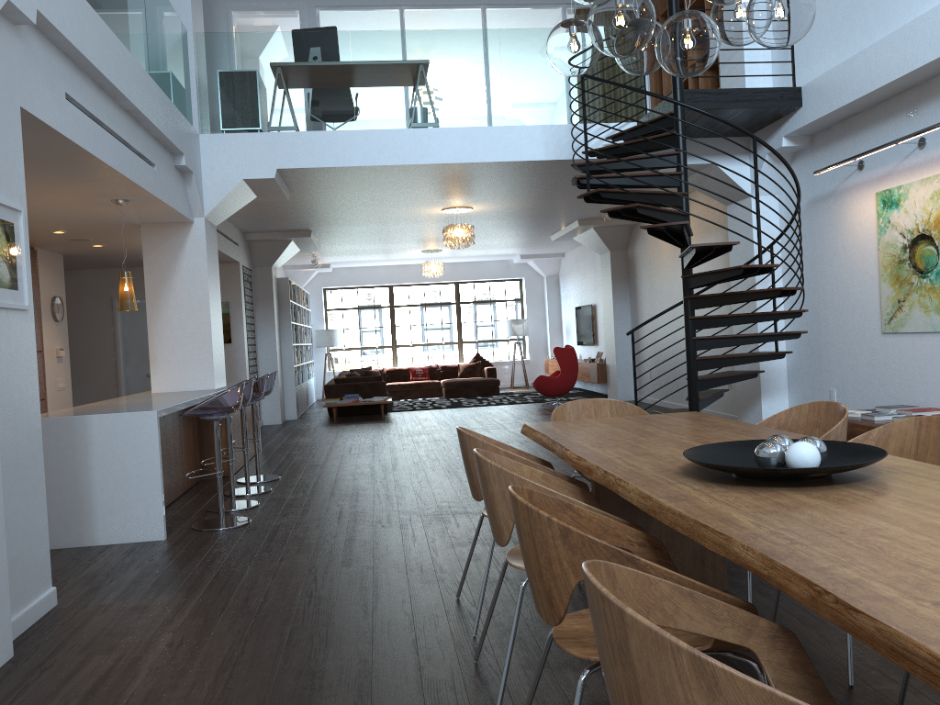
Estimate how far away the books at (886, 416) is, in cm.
603.6
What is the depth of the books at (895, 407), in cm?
643.4
